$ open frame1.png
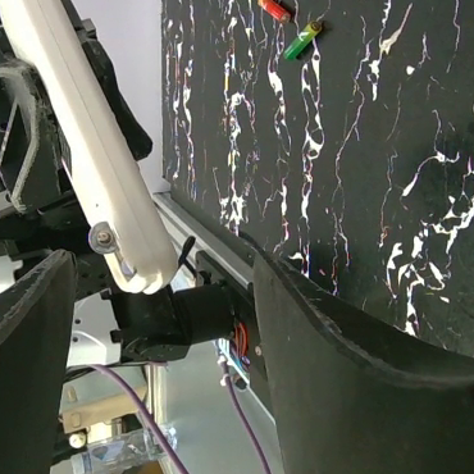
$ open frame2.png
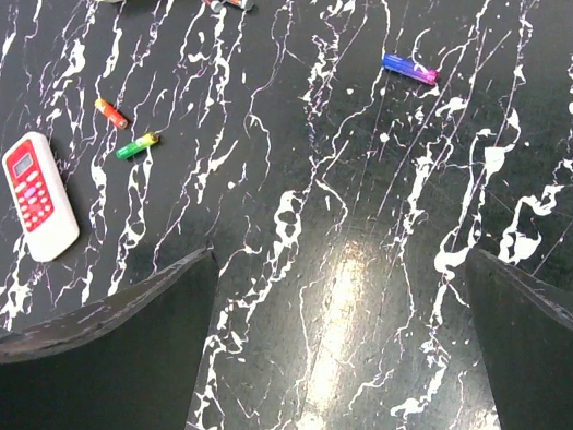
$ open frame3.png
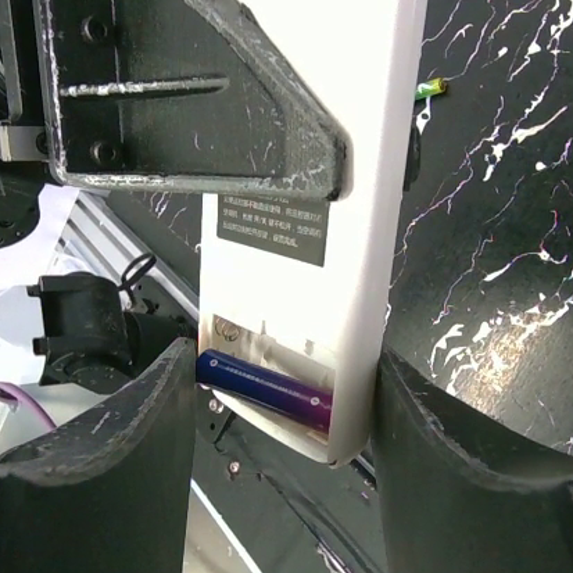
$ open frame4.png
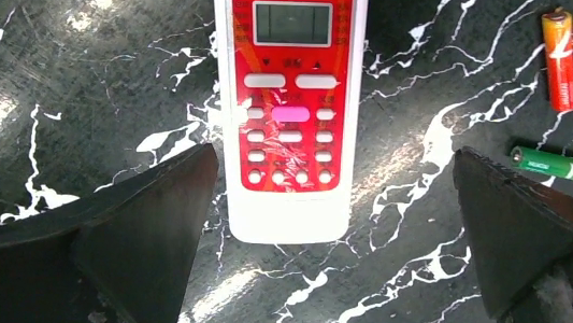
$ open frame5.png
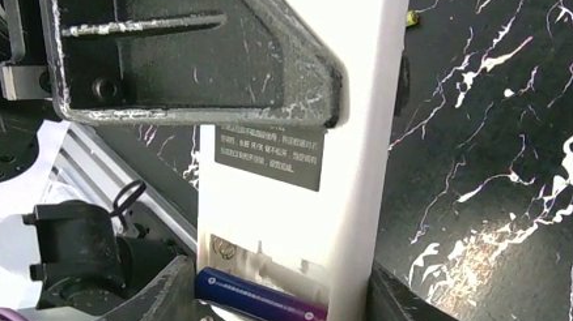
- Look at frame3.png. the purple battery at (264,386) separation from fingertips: 16 millimeters
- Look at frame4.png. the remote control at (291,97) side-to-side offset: 16 millimeters to the left
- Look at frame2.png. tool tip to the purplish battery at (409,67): 207 millimeters
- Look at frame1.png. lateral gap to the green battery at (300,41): 104 millimeters to the right
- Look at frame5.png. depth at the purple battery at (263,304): 134 millimeters
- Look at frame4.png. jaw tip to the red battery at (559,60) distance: 102 millimeters
